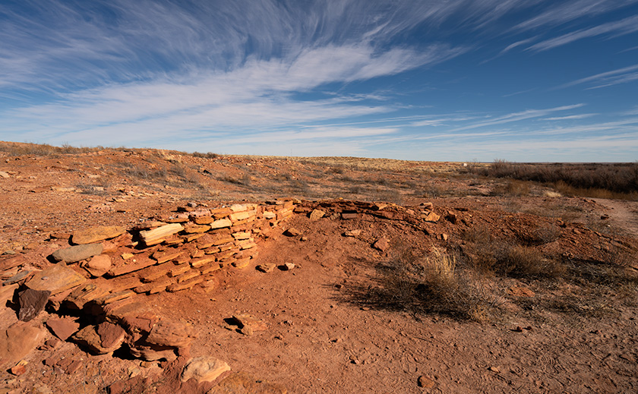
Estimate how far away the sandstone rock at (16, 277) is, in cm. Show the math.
Opposite edges: (4, 284), (32, 270)
Physical size ≈ 37.7 cm
Size in pixels = √((32 - 4)² + (284 - 270)²) = 31 px
Focal length ≈ 290 px
Depth = focal length × physical size / size in pixels = 290 × 37.7 / 31 = 352.7 cm
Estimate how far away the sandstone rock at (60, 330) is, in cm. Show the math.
Opposite edges: (46, 324), (79, 324)
Physical size ≈ 37.7 cm
Size in pixels = 79 - 46 = 33 px
Depth = focal length × physical size / size in pixels = 290 × 37.7 / 33 = 331.3 cm
